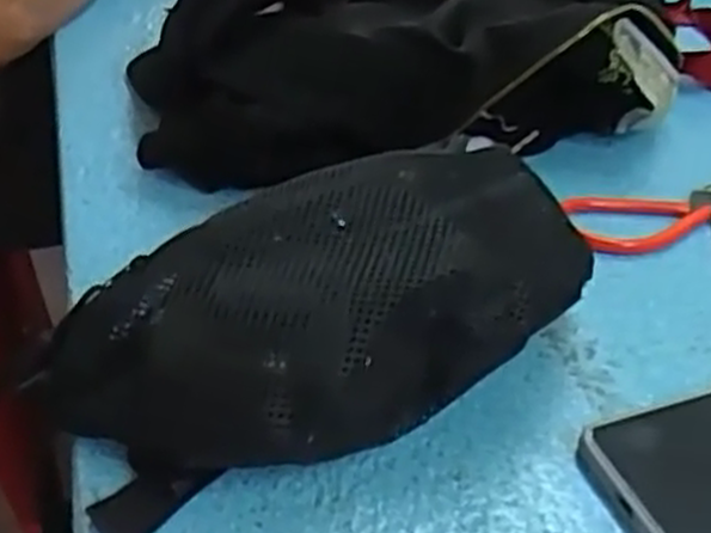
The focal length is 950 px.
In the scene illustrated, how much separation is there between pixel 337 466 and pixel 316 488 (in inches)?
0.58

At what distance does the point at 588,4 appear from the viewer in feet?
1.873

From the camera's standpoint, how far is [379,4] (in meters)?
0.588

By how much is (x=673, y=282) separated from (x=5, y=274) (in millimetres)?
535

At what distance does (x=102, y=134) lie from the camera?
0.597 m

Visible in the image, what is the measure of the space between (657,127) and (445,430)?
0.295m

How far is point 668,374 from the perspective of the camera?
1.581 feet

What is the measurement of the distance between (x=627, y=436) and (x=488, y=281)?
0.099 meters

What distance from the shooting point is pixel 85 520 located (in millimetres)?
386

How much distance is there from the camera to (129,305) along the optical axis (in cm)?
39.7

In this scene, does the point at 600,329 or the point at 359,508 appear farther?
the point at 600,329

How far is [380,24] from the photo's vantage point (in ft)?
1.908

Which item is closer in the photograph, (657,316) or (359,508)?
(359,508)

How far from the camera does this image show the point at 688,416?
1.444ft

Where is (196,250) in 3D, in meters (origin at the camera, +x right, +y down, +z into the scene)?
(-0.068, -0.007, 0.398)

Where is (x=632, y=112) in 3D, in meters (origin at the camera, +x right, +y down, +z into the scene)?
(0.169, -0.096, 0.602)

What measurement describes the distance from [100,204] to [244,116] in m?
0.101

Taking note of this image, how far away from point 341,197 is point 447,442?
0.120m

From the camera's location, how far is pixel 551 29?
0.556 metres

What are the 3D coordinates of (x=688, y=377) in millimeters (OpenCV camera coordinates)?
(158, 52, 482)

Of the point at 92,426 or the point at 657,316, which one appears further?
the point at 657,316
